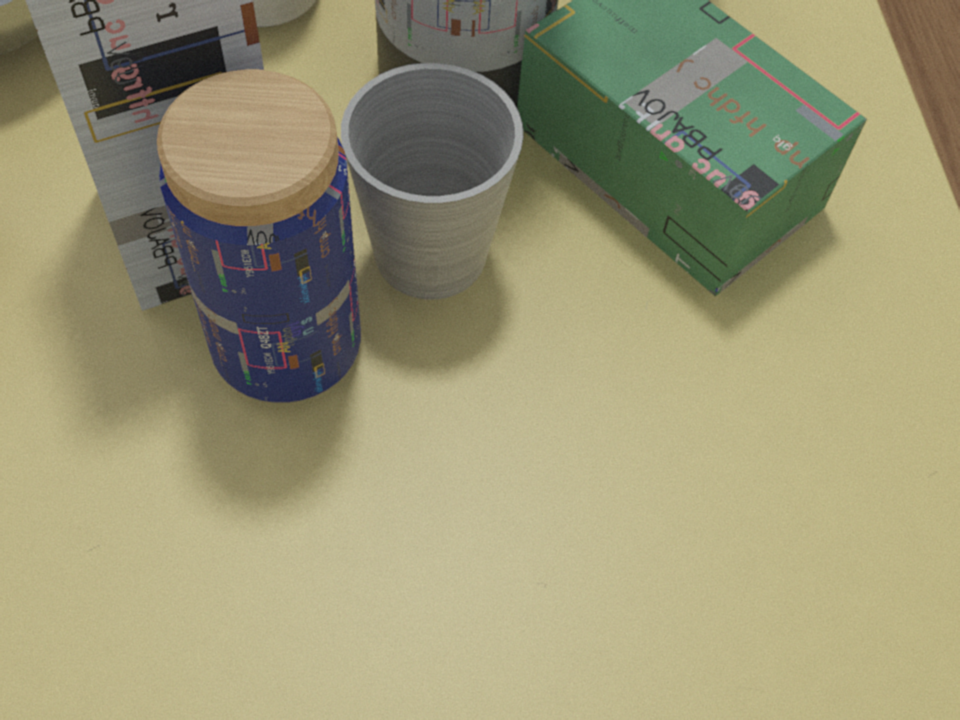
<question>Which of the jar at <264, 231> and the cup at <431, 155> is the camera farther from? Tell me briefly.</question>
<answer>Looks like the cup.</answer>
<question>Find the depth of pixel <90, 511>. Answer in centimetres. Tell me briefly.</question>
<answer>I'd estimate 47.7 centimetres.</answer>
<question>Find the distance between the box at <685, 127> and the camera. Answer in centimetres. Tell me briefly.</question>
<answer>The camera is 50.8 centimetres from the box at <685, 127>.</answer>
